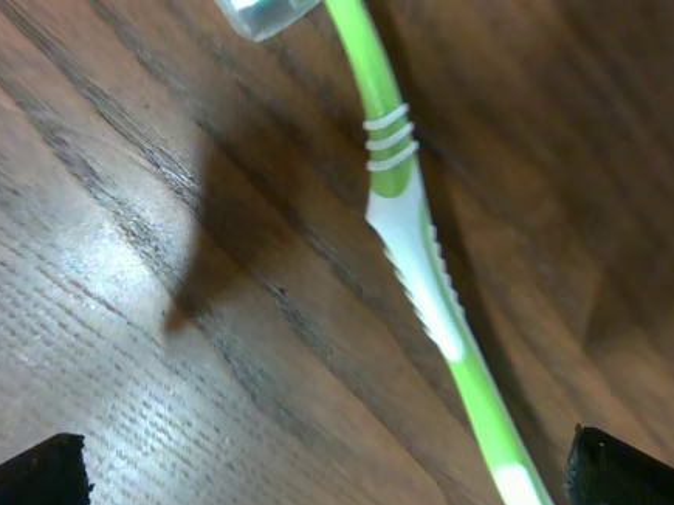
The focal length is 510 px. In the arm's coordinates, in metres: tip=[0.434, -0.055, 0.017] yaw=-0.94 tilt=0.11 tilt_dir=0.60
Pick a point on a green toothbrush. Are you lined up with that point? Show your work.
Green toothbrush: at (400, 222)
Spot straight below the gripper: (313, 383)
Offset right in the image ≈ 0.016 m
Offset up in the image ≈ 0.041 m
Image right, in the arm's axes = (cos(yaw), sin(yaw)) = (cos(-0.94), sin(-0.94)) = (0.590, -0.808)
Image up, in the arm's axes = (-sin(yaw), cos(yaw)) = (0.808, 0.590)
Move = offset right * image right + offset up * image up = 0.016 * (0.590, -0.808) + 0.041 * (0.808, 0.590) = (0.043, 0.011) m
Goal = tip + move = (0.434, -0.055) + (0.043, 0.011) = (0.477, -0.044) m
Length of the move = sqrt(0.043^2 + 0.011^2) = 0.044 m
Lined up (within 0.02 m)? 0.044 >= 0.02, so no
